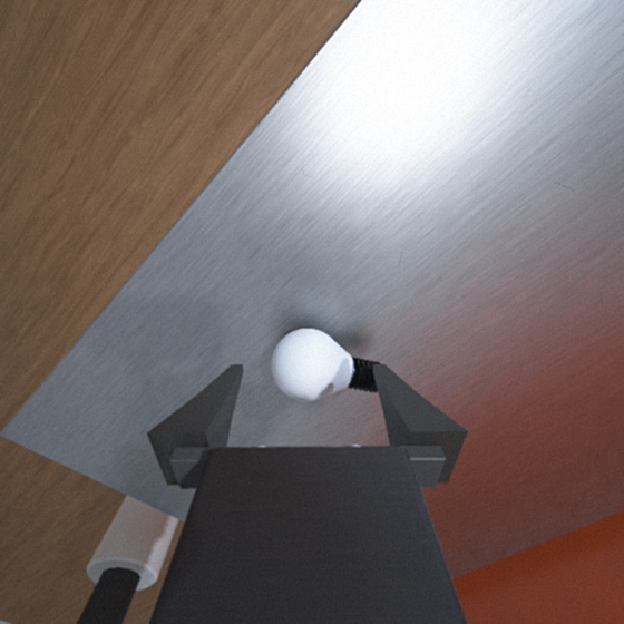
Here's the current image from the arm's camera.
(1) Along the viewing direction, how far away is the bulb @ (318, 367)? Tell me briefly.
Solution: The z-distance from the camera to the bulb @ (318, 367) is 7.4 inches.
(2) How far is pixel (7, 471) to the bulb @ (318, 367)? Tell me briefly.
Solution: The Euclidean distance from pixel (7, 471) to the bulb @ (318, 367) measures 99.6 inches.
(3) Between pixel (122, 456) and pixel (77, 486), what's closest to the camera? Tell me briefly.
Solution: Of pixel (122, 456) and pixel (77, 486), nearest the camera position is pixel (122, 456).
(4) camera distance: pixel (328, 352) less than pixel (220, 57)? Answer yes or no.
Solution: yes
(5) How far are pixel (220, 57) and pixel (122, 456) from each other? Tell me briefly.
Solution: The distance from pixel (220, 57) to pixel (122, 456) is 43.4 inches.
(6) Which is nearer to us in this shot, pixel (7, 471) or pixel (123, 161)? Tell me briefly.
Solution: Comparing pixel (7, 471) and pixel (123, 161), the smaller distance from the camera belongs to pixel (123, 161).
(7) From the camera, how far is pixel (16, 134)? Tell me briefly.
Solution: From the viewpoint of this photo, pixel (16, 134) is 36.5 inches away.
